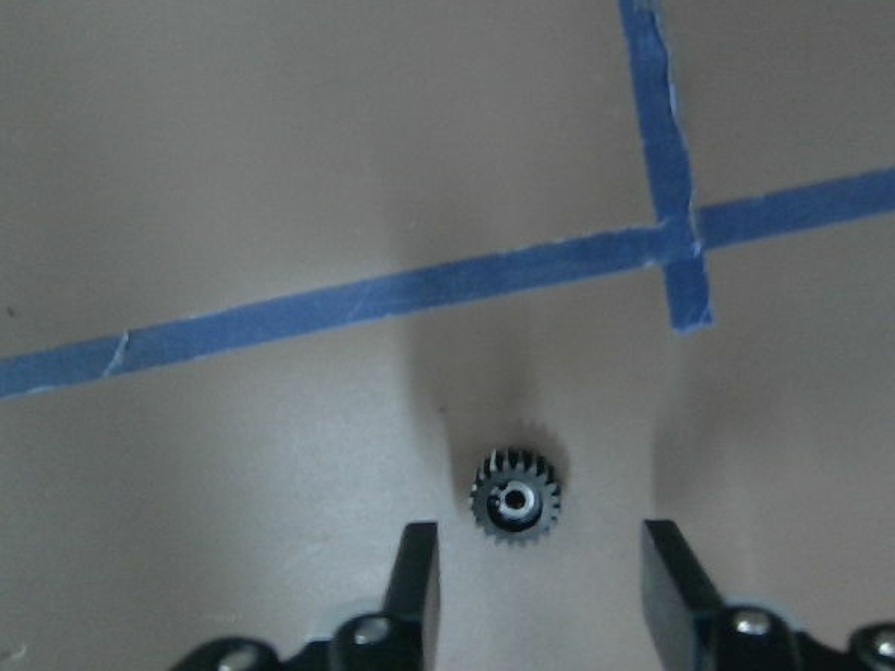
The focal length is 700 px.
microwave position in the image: Microwave not found.
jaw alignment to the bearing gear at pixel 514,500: 0.5 centimetres left; 1.2 centimetres up.
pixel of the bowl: No bowl in view.
